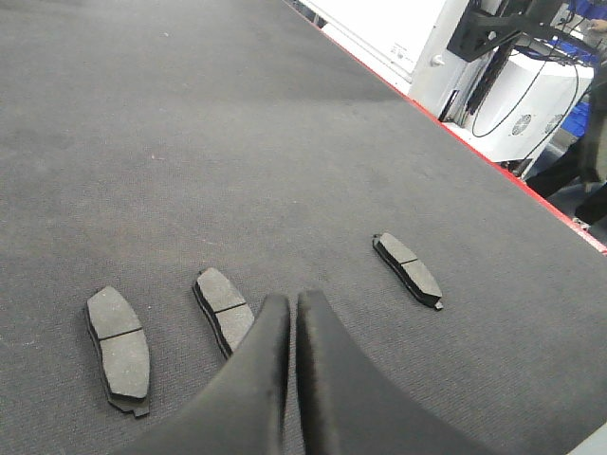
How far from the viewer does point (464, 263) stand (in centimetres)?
59.5

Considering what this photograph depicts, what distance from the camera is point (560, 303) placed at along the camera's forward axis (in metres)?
0.591

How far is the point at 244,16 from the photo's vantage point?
3.719 ft

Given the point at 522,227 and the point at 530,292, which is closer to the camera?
the point at 530,292

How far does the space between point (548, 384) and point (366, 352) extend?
0.199 m

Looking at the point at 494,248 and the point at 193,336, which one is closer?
the point at 193,336

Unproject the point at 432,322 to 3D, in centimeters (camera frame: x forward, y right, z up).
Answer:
(49.1, 14.6, -12.1)

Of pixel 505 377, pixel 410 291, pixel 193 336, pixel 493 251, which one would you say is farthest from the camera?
pixel 493 251

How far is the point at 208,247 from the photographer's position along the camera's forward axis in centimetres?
47.5

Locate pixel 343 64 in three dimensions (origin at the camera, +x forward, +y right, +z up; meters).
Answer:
(1.080, 0.119, 0.329)

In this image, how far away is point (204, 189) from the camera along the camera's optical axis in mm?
548

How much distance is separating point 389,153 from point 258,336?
71.4 centimetres

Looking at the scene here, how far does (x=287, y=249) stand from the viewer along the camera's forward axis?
50.9 centimetres

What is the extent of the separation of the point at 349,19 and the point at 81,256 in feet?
3.310

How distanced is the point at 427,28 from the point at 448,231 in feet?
1.851

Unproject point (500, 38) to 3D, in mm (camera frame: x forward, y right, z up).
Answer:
(1531, 675, 551)

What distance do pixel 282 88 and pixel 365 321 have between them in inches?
20.76

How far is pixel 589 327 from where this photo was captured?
570mm

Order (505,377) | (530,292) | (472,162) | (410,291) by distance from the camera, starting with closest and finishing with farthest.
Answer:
(505,377) < (410,291) < (530,292) < (472,162)

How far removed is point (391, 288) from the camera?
1.684 feet

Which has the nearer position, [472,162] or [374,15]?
[472,162]

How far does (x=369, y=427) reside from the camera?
65 mm

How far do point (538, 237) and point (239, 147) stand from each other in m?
0.464
